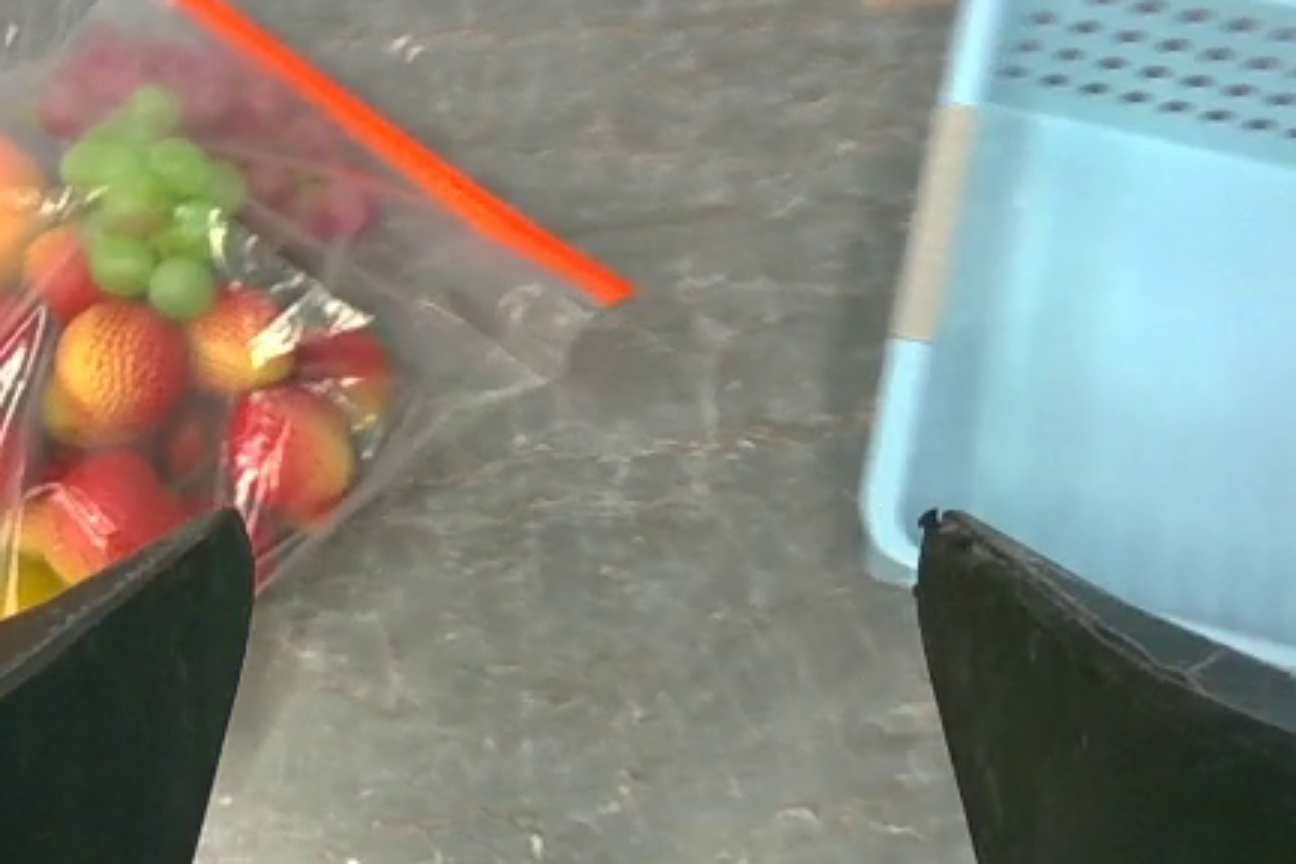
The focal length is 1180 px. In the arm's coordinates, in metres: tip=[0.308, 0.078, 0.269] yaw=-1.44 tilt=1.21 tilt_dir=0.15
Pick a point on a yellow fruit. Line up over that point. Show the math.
Yellow fruit: pixel (16, 583)
Spot straight below the gripper: (626, 683)
Offset right in the picture ≈ -0.174 m
Offset up in the picture ≈ 0.022 m
Picture right, in the arm's axes = (cos(yaw), sin(yaw)) = (cos(-1.44), sin(-1.44)) = (0.130, -0.991)
Picture up, in the arm's axes = (-sin(yaw), cos(yaw)) = (0.991, 0.130)
Move = offset right × picture right + offset up × picture up = -0.174 × (0.130, -0.991) + 0.022 × (0.991, 0.130) = (-0.001, 0.175) m
Target = tip + move = (0.308, 0.078) + (-0.001, 0.175) = (0.307, 0.253) m
Distance to move = √((-0.001)² + 0.175²) = 0.175 m
Lined up already (within 0.02 m)? 0.175 ≥ 0.02, so no
